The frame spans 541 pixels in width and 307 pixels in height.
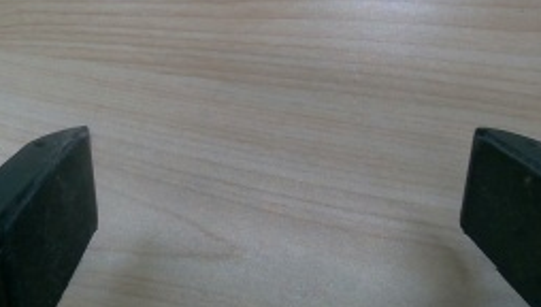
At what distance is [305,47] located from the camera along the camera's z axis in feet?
0.469

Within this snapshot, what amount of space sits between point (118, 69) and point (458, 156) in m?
0.101

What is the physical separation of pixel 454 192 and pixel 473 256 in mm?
16

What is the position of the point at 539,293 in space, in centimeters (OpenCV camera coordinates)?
(4.4, 2.3, 7.9)

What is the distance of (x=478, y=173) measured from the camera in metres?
0.091

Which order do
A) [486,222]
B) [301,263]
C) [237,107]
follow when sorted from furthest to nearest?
1. [237,107]
2. [301,263]
3. [486,222]

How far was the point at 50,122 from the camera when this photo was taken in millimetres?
130

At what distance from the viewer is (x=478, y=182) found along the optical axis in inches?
3.58

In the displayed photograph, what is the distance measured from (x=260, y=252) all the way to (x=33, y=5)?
0.388 ft

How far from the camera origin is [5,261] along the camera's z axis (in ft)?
0.203

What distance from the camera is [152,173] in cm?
12.2

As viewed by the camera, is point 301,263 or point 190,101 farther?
point 190,101

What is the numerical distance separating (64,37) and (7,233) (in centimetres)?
10.3

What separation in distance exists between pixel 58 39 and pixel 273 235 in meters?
0.096

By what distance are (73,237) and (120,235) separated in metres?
0.031

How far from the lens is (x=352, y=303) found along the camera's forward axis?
0.106 metres

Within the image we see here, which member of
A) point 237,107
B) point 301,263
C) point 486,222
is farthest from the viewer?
point 237,107

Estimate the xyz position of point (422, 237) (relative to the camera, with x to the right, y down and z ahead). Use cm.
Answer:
(3.6, 2.0, 11.4)

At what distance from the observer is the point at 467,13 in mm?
149

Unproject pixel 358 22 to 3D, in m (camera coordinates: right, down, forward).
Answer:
(0.028, -0.042, 0.148)

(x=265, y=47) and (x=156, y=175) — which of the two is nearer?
(x=156, y=175)

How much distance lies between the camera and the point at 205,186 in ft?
0.395
